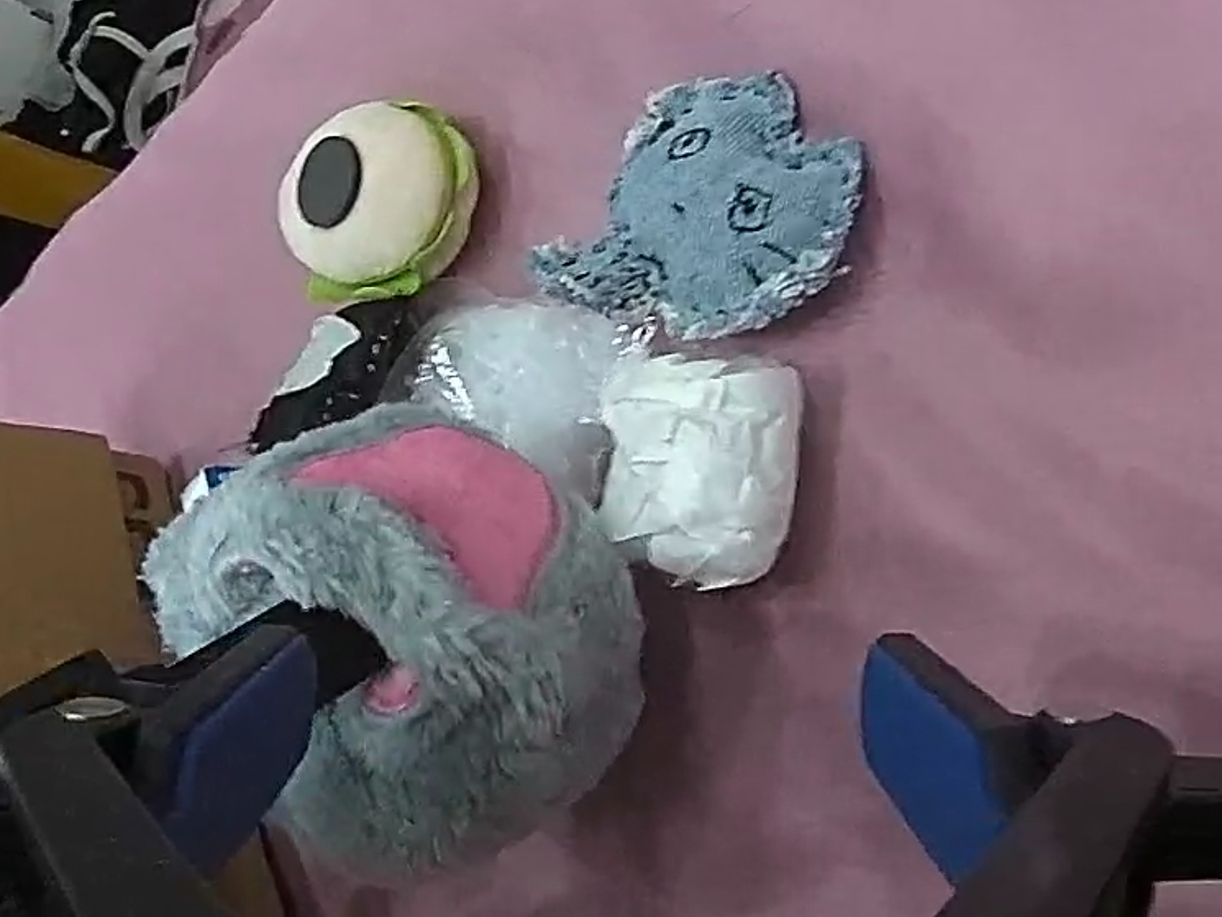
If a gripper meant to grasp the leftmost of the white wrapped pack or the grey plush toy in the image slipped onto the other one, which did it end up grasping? The white wrapped pack.
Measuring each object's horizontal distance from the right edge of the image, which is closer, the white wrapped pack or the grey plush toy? The white wrapped pack.
